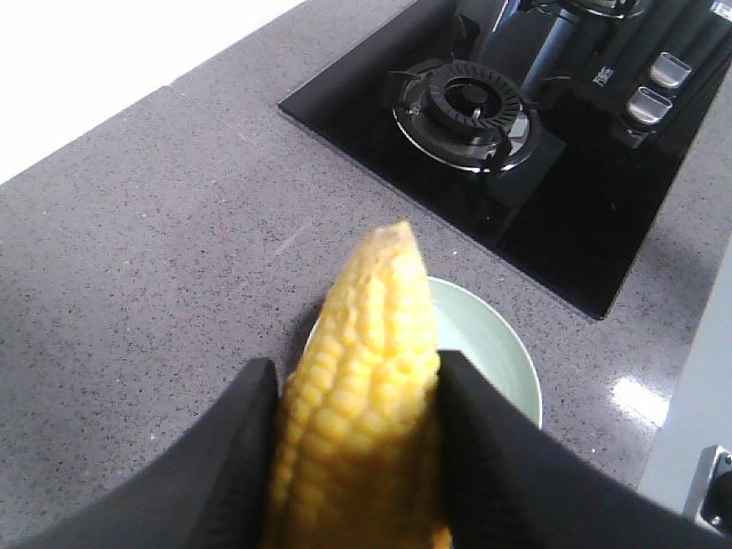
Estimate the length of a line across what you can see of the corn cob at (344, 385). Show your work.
True size ~ 2.9 cm
Edge pixels: (286, 385), (435, 385)
Size in pixels = 435 - 286 = 149 px
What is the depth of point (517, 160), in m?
0.643
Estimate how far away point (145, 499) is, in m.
0.064
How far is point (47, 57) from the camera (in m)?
0.483
